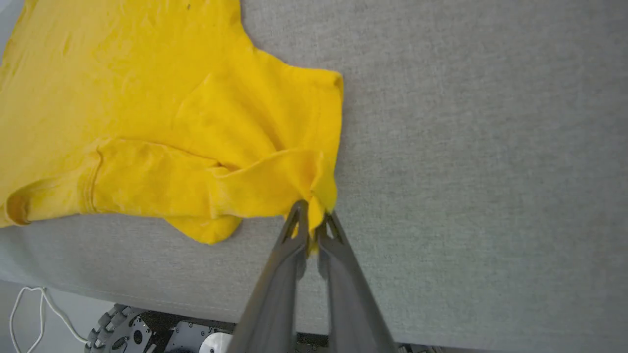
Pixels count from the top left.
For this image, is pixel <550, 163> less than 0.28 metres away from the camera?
yes
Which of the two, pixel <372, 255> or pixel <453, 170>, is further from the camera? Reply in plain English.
Between pixel <372, 255> and pixel <453, 170>, the one lying at greater depth is pixel <372, 255>.
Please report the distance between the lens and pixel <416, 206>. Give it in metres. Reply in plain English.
Pixel <416, 206> has a depth from the camera of 0.133 metres.
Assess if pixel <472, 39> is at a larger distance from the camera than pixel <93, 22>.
no
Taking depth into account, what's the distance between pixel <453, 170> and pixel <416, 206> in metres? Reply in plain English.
Between pixel <453, 170> and pixel <416, 206>, the distance is 0.027 metres.
